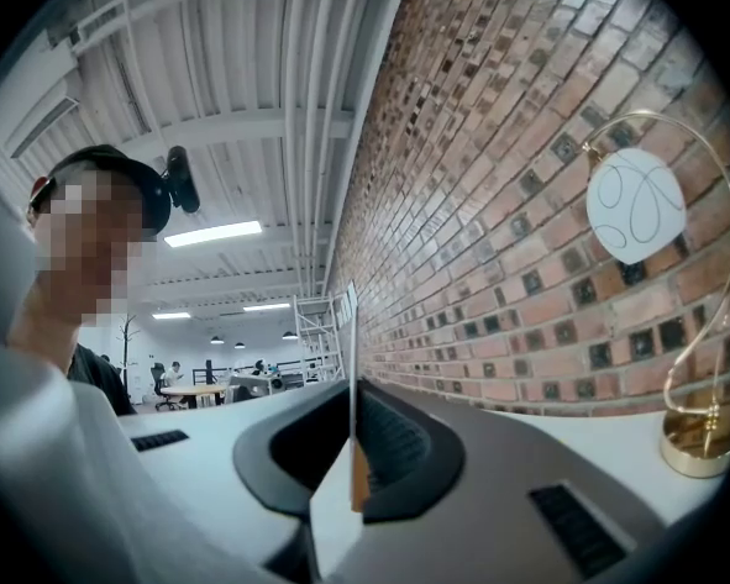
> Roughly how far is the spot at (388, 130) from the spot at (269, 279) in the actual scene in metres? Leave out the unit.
3.90
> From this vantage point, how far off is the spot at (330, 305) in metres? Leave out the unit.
3.04
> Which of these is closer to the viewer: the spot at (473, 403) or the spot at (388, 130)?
spot at (473, 403)
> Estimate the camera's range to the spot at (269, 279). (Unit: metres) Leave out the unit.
3.88
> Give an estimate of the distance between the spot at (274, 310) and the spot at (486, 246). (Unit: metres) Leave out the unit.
5.22
